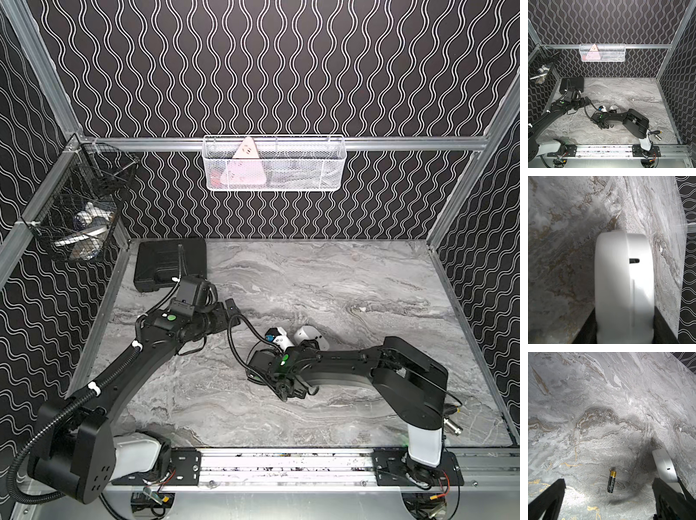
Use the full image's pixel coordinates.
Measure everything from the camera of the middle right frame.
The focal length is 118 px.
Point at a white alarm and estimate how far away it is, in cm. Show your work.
Position in the image: (623, 286)
Opposite edges: (594, 292), (654, 291)
Span in pixels = √((654 - 594)² + (292 - 291)²) = 60 px
Actual span ≈ 3.8 cm
Distance from the camera = focal length × actual span / span in pixels = 118 × 3.8 / 60 = 7.5 cm
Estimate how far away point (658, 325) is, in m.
0.07
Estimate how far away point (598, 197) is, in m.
0.16
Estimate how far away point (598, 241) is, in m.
0.09
